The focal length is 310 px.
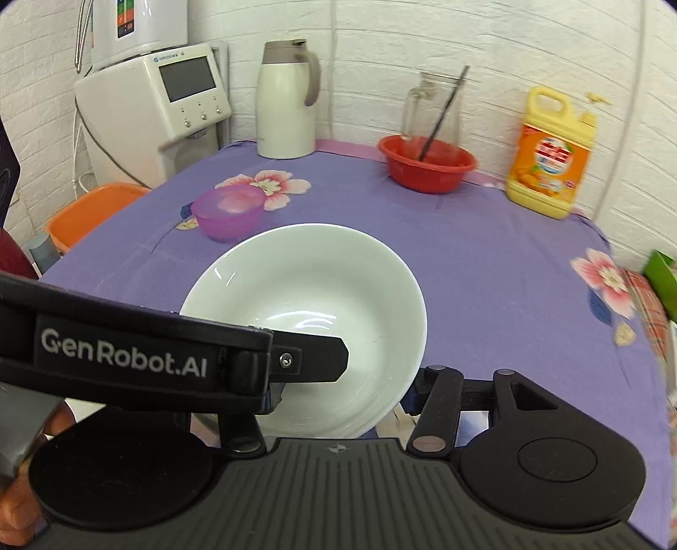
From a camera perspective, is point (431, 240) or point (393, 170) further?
point (393, 170)

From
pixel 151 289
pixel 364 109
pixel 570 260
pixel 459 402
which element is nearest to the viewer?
pixel 459 402

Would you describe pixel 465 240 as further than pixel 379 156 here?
No

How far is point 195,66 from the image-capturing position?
0.55m

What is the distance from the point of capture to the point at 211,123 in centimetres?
63.6

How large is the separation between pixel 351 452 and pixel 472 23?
664 mm

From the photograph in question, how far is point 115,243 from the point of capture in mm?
370

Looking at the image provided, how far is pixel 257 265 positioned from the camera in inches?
5.61

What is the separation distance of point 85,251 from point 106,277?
9.9 cm

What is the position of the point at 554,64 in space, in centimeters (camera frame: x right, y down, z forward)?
(40.6, -39.9, 38.9)

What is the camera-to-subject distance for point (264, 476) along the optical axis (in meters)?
0.05

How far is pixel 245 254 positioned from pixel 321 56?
0.62 m

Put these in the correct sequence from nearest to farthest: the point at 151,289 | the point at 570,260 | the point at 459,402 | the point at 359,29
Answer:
the point at 459,402
the point at 151,289
the point at 570,260
the point at 359,29

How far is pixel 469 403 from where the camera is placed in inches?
3.21

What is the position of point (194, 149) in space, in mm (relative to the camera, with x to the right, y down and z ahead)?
(-362, -317, 687)

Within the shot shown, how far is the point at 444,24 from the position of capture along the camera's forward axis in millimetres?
430

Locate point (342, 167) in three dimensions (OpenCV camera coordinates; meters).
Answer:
(0.006, -0.202, 0.569)

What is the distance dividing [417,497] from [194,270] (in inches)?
13.64

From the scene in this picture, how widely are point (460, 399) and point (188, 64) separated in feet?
2.55

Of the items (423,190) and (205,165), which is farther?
(205,165)

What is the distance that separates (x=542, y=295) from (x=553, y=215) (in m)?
0.25

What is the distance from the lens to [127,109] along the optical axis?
0.52m

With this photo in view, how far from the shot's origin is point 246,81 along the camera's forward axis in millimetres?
642
